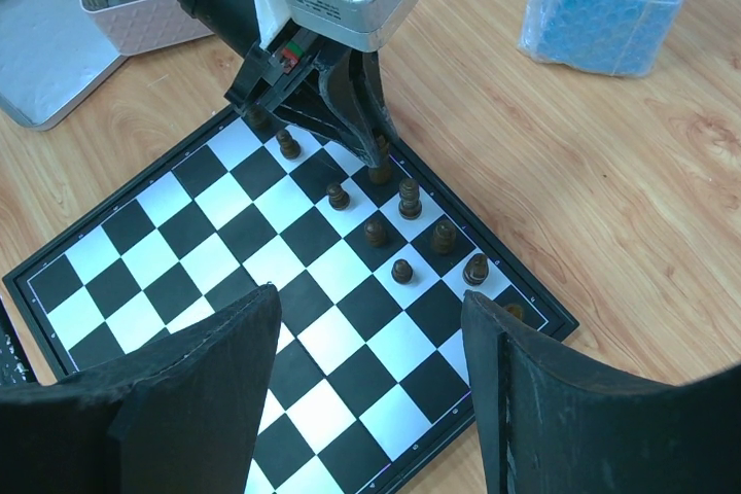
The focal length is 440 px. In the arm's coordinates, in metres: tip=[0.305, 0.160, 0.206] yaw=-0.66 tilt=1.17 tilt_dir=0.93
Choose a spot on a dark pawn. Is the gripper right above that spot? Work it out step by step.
Dark pawn: at (411, 203)
Where the gripper would land: (393, 340)
Gap right in the picture ≈ 0.014 m
Gap up in the picture ≈ 0.094 m
Picture right, in the arm's axes = (cos(yaw), sin(yaw)) = (cos(-0.66), sin(-0.66)) = (0.790, -0.613)
Picture up, in the arm's axes = (-sin(yaw), cos(yaw)) = (0.613, 0.790)
Move = gap right × picture right + gap up × picture up = 0.014 × (0.790, -0.613) + 0.094 × (0.613, 0.790) = (0.069, 0.066) m
Target = tip + move = (0.305, 0.160) + (0.069, 0.066) = (0.374, 0.226) m
Length of the move = √(0.069² + 0.066²) = 0.095 m
Lined up (within 0.02 m)? 0.095 ≥ 0.02, so no
